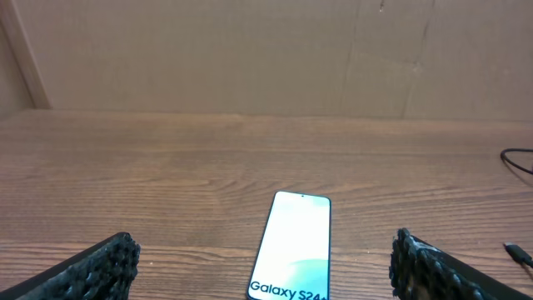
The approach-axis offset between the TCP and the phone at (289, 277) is 10.8 centimetres.
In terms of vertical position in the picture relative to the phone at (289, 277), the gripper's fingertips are further up.
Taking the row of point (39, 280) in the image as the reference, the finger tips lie above it.
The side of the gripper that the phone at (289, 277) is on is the right.
